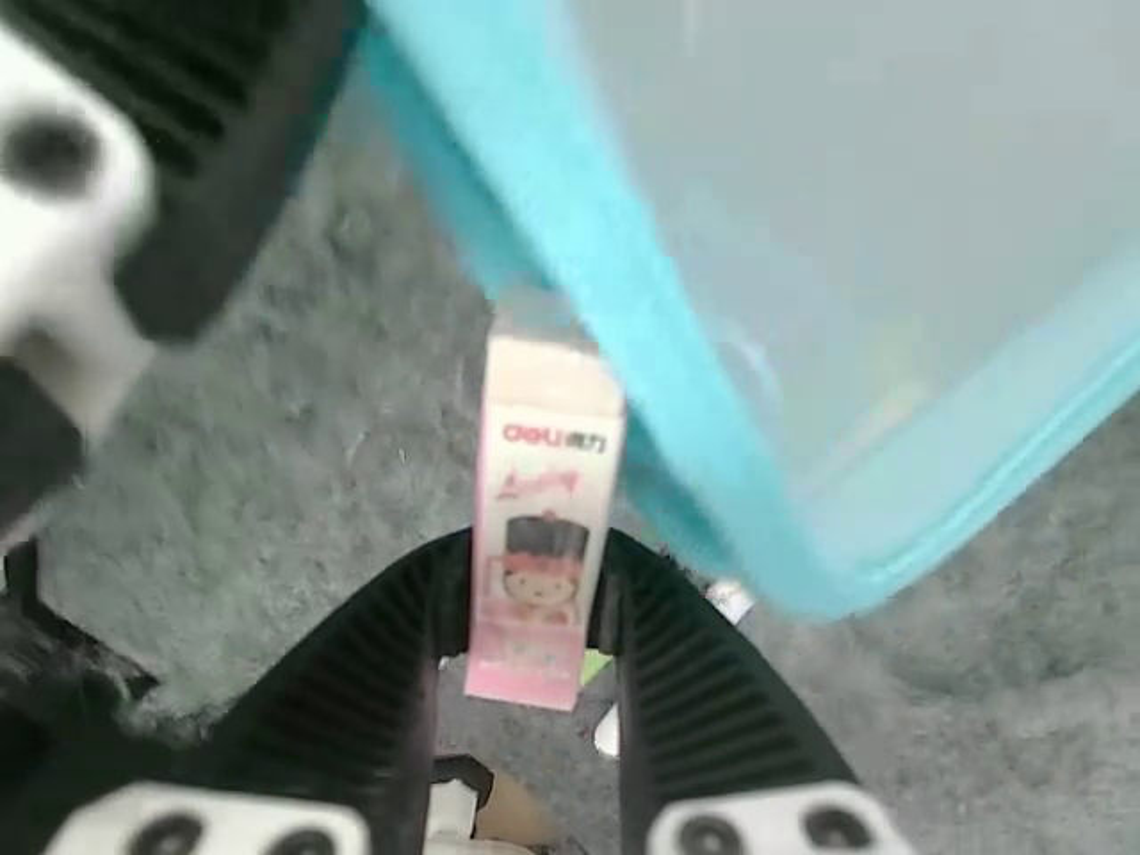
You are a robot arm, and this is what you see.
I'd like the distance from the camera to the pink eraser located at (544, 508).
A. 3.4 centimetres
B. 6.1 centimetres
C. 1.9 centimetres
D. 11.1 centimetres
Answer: D
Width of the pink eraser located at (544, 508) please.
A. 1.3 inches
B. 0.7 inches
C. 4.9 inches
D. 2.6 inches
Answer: B
